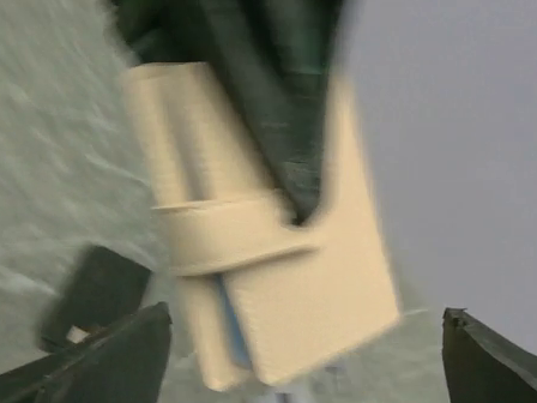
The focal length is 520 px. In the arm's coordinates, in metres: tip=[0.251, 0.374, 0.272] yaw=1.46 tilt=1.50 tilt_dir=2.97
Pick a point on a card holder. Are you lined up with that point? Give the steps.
Card holder: pixel (296, 269)
Where the gripper would land if lowered straight down: (259, 340)
Offset right in the picture ≈ 0.004 m
Offset up in the picture ≈ 0.024 m
Picture right, in the arm's axes = (cos(yaw), sin(yaw)) = (cos(1.46), sin(1.46)) = (0.111, 0.994)
Picture up, in the arm's axes = (-sin(yaw), cos(yaw)) = (-0.994, 0.111)
Move = offset right × picture right + offset up × picture up = 0.004 × (0.111, 0.994) + 0.024 × (-0.994, 0.111) = (-0.023, 0.007) m
Target = tip + move = (0.251, 0.374) + (-0.023, 0.007) = (0.228, 0.381) m
Distance to move = √((-0.023)² + 0.007²) = 0.024 m
Lined up (within 0.02 m)? 0.024 ≥ 0.02, so no
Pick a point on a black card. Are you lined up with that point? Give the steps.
Black card: pixel (91, 299)
Where the gripper would land if lowered straight down: (259, 340)
Offset right in the picture ≈ 0.022 m (measured parallel to the ground, though from here the point appears left of the landing spot)
Offset up in the picture ≈ 0.122 m
Picture right, in the arm's axes = (cos(yaw), sin(yaw)) = (cos(1.46), sin(1.46)) = (0.111, 0.994)
Picture up, in the arm's axes = (-sin(yaw), cos(yaw)) = (-0.994, 0.111)
Move = offset right × picture right + offset up × picture up = 0.022 × (0.111, 0.994) + 0.122 × (-0.994, 0.111) = (-0.119, 0.035) m
Target = tip + move = (0.251, 0.374) + (-0.119, 0.035) = (0.132, 0.409) m
Distance to move = √((-0.119)² + 0.035²) = 0.124 m
Lined up (within 0.02 m)? 0.124 ≥ 0.02, so no
